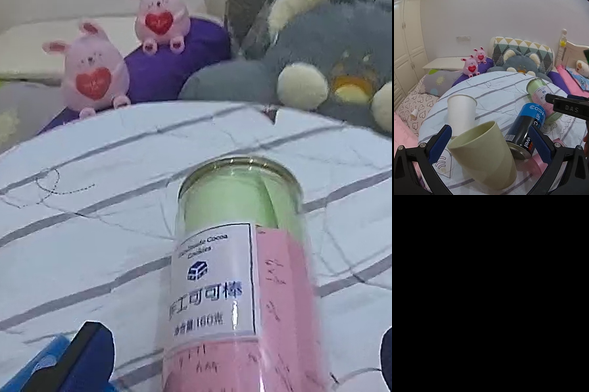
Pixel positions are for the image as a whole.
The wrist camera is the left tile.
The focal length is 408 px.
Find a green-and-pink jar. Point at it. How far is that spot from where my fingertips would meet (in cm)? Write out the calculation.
Where the fingertips would meet: pixel (249, 335), depth ≈ 12.9 cm
Green-and-pink jar: pixel (246, 299), depth ≈ 14.2 cm
Forward = object depth - fingertip depth = 14.2 - 12.9 = 1.3 cm
Right of the fingertips ≈ -0.1 cm
Down from the fingertips ≈ -1.0 cm
Straight-line distance = √(forward² + right² + down²) = √(1.3² + (-0.1)² + (-1.0)²) = 1.6 cm
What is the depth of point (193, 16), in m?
0.86
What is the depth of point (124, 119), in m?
0.33
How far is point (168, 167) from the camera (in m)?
0.29
